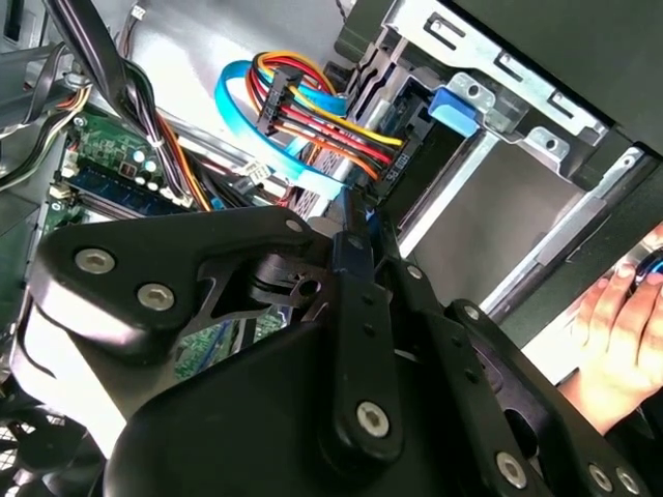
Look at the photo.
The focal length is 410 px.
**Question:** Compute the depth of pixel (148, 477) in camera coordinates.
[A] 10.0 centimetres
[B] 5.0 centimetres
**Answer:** B

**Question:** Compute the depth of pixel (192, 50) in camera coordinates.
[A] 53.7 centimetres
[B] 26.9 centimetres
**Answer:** B

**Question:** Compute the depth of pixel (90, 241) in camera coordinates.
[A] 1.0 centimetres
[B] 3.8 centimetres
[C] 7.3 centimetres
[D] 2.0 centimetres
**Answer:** C

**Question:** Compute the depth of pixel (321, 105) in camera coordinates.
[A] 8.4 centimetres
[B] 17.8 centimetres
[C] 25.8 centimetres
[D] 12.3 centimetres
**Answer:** B

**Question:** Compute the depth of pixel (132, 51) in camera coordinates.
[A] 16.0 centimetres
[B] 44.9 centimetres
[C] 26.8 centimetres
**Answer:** C

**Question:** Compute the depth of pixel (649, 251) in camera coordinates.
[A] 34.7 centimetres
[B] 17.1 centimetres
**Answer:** A

